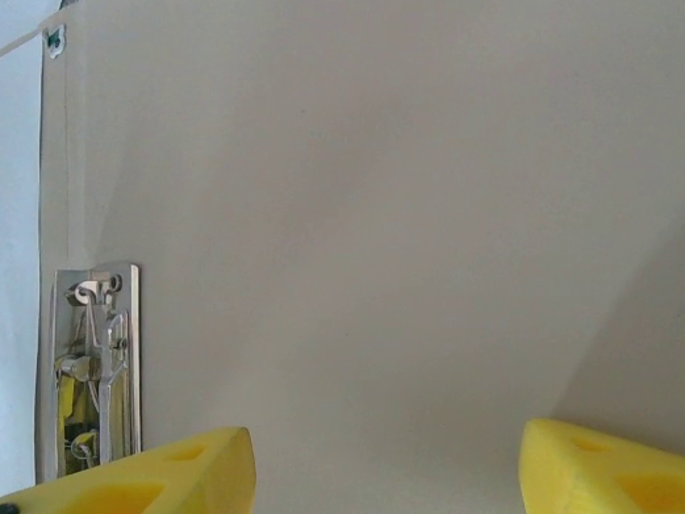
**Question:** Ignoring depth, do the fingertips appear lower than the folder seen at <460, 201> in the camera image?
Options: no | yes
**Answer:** yes

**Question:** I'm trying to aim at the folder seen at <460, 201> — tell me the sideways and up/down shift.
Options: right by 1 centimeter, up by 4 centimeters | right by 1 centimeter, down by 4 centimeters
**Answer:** right by 1 centimeter, up by 4 centimeters

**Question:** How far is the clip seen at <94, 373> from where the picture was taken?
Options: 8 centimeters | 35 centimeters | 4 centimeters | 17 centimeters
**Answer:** 17 centimeters

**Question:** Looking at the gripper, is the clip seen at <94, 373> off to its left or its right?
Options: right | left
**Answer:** left

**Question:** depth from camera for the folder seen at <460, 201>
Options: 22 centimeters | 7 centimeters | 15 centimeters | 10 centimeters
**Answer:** 10 centimeters

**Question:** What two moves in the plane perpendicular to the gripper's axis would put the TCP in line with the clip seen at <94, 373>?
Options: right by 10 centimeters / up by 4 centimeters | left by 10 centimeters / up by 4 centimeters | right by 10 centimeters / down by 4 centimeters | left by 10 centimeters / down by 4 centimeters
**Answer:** left by 10 centimeters / down by 4 centimeters

